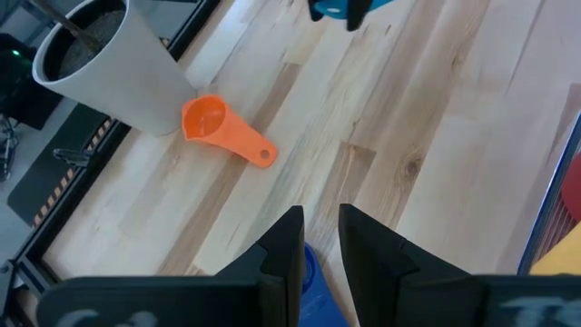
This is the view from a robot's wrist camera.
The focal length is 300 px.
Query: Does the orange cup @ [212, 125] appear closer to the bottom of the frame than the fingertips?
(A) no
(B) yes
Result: A
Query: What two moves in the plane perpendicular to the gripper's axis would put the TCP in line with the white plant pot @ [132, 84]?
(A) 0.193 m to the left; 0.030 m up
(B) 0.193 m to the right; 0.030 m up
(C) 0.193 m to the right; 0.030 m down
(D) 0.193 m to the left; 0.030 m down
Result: A
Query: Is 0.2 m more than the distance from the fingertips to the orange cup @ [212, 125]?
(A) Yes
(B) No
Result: B
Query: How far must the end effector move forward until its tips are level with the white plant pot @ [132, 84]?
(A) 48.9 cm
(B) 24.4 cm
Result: B
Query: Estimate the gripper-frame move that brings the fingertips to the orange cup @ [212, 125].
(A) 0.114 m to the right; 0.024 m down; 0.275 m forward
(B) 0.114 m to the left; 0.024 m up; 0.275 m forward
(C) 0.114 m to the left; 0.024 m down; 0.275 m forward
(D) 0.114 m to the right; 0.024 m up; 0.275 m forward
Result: C
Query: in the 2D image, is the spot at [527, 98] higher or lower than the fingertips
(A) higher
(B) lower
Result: A
